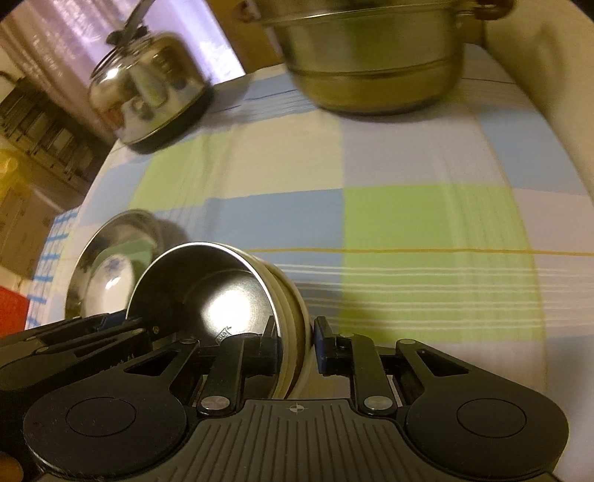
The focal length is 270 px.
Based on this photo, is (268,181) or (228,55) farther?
(228,55)

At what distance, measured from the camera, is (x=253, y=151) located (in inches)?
13.48

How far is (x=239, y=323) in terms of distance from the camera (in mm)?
161

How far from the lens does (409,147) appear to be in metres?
0.26

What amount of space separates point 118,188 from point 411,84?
0.50 meters

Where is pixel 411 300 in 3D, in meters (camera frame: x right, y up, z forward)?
(0.090, -0.034, 0.199)

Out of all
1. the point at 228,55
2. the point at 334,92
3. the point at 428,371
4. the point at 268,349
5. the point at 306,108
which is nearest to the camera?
the point at 428,371

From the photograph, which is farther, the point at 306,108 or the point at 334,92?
the point at 306,108

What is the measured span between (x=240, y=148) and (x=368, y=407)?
14.27 inches

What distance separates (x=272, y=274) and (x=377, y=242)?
126 millimetres

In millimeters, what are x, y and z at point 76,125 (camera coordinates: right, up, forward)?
(-1721, 1027, 1489)

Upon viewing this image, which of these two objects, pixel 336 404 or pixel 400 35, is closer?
pixel 336 404

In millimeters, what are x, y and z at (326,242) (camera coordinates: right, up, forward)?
(28, 13, 247)

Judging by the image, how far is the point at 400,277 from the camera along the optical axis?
0.21 meters

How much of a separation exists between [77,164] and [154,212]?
2.04 metres

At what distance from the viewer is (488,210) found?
0.677 ft

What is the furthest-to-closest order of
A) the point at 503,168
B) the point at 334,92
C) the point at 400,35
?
1. the point at 334,92
2. the point at 503,168
3. the point at 400,35

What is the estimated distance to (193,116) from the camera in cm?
42.7

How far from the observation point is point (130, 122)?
1.271ft

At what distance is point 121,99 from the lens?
0.34 meters

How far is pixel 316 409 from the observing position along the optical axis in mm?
55

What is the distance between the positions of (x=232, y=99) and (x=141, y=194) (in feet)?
0.76

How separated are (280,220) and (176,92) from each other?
0.32m
